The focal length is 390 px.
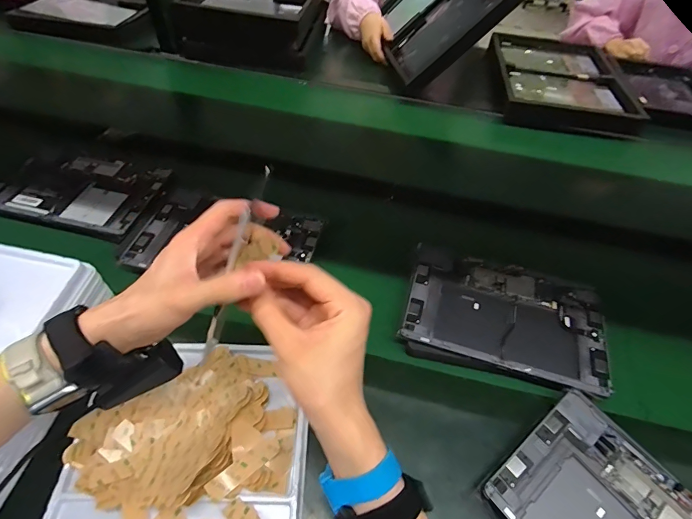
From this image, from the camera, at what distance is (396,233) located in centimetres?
69.0

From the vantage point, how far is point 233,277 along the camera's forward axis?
27.4 centimetres

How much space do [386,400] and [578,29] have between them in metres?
1.35

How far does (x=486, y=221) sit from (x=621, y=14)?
0.97 m

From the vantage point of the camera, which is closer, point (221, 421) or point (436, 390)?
point (221, 421)

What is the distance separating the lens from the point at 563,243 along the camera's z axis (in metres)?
0.67

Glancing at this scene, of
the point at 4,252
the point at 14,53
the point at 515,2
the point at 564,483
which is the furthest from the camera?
the point at 14,53

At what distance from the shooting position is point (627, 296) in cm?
60.7

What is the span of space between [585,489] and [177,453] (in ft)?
1.38

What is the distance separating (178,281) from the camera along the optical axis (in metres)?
0.28

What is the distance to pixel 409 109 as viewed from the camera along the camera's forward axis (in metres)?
0.95

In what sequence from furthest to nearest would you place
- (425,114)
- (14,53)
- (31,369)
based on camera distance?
(14,53)
(425,114)
(31,369)

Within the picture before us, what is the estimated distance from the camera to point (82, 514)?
376 millimetres

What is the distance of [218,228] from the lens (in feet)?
1.09

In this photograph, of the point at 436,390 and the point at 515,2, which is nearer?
the point at 436,390

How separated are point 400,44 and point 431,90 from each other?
24.8 cm

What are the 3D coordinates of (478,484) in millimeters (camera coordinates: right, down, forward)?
(137, 231, 403)

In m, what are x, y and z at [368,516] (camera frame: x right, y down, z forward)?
(0.016, 0.182, 0.277)

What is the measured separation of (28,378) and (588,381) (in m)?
0.55

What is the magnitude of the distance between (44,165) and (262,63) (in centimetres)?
55.9

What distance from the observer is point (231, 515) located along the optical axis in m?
0.38

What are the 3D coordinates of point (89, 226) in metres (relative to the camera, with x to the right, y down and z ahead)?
(-0.381, -0.049, 0.582)

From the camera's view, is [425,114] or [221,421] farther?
[425,114]
